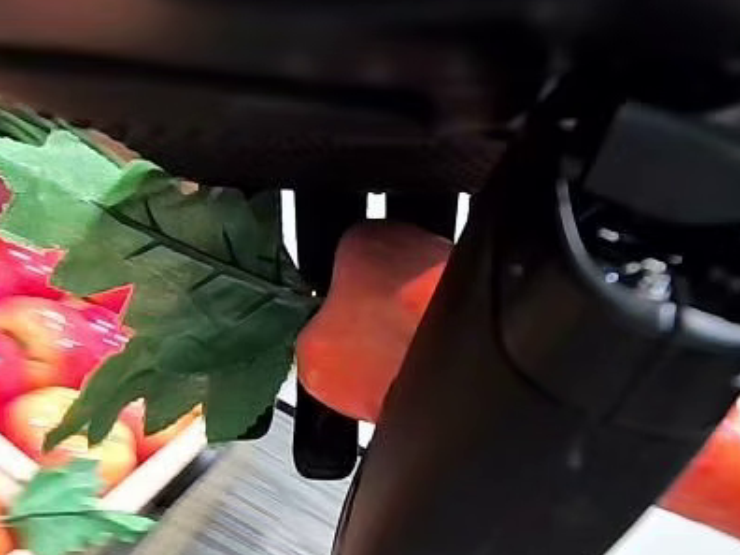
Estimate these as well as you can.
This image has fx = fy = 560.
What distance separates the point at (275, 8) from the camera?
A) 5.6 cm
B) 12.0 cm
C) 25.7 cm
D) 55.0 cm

A

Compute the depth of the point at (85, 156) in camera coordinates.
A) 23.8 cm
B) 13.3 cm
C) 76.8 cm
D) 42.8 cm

B

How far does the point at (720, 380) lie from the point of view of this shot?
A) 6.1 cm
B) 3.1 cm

A

